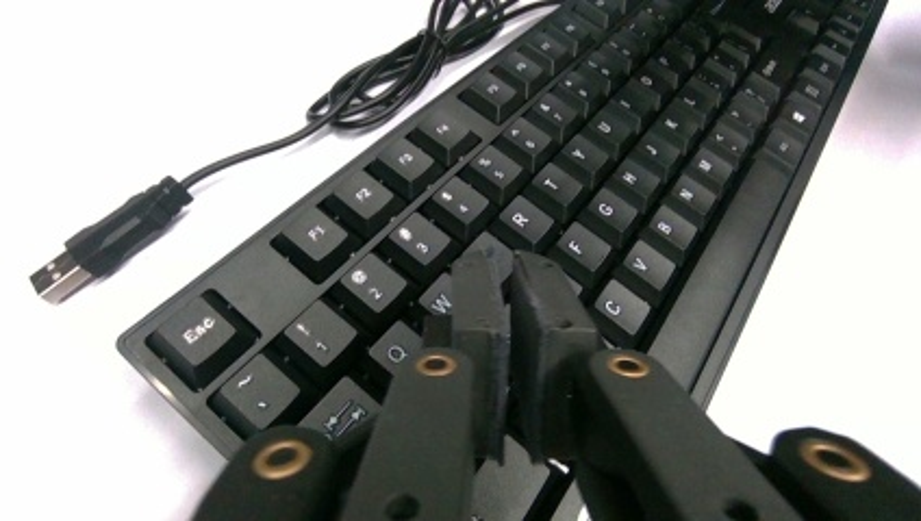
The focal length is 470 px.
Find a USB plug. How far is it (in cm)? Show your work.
Position in the image: (116, 237)
Endpoints: (99, 221), (124, 259)
Apparent size = √((124 − 99)² + (259 − 221)²) = 45 px
Actual size ≈ 1.3 cm
Depth = focal length × actual size / apparent size = 470 × 1.3 / 45 = 13.6 cm
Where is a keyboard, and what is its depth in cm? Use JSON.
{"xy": [615, 153], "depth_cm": 17.1}
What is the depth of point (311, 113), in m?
0.18
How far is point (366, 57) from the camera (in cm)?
20.4
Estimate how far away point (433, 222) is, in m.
0.14
